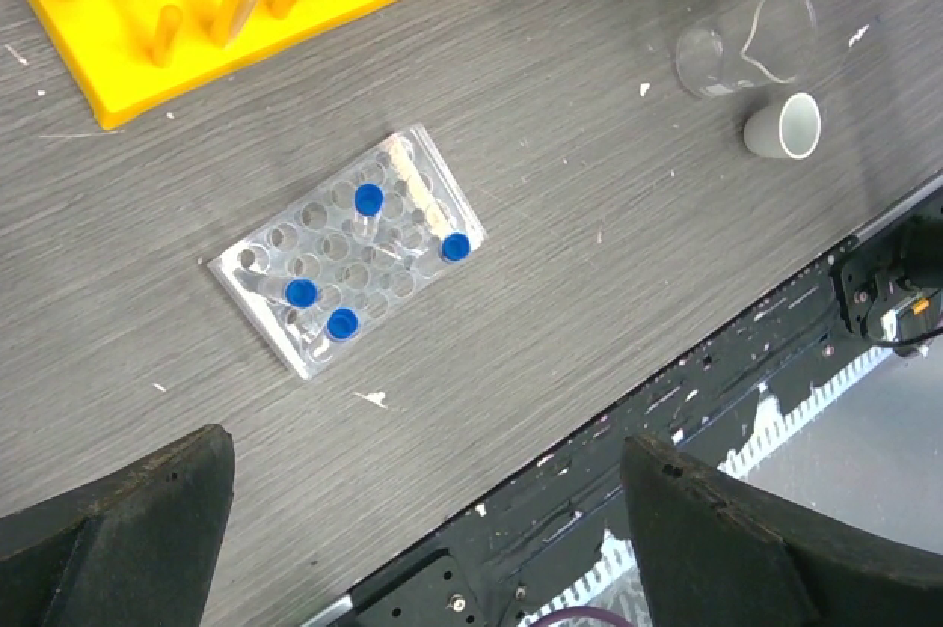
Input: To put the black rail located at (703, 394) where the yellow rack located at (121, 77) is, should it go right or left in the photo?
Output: left
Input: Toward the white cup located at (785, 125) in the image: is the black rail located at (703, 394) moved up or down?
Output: up
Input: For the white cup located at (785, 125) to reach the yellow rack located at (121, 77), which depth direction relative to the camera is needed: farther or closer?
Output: closer
